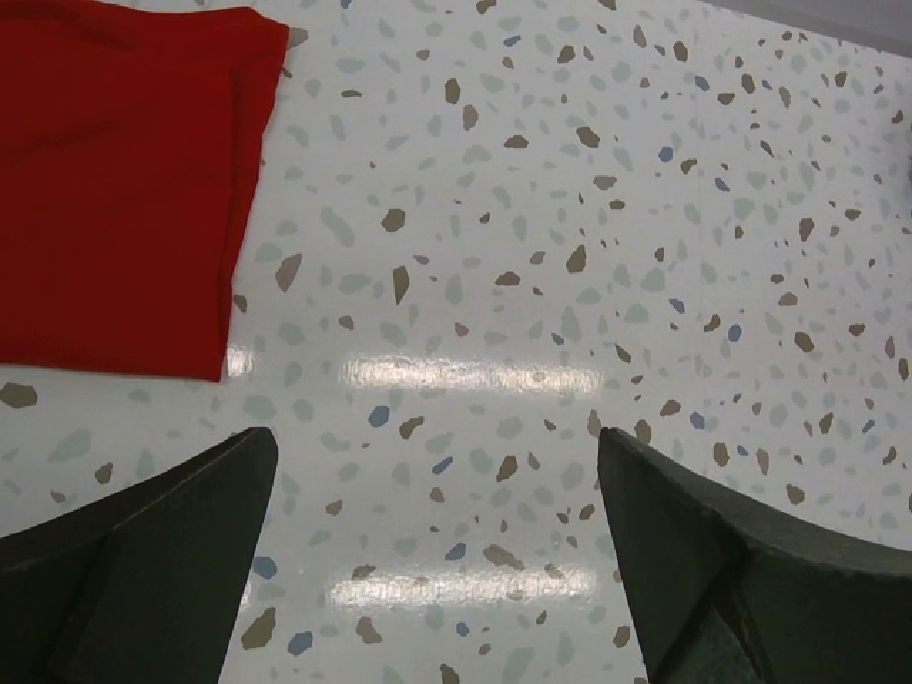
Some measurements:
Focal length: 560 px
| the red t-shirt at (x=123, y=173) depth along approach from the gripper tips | 0.207 m |
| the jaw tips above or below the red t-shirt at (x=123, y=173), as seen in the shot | below |
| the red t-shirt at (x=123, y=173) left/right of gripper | left |
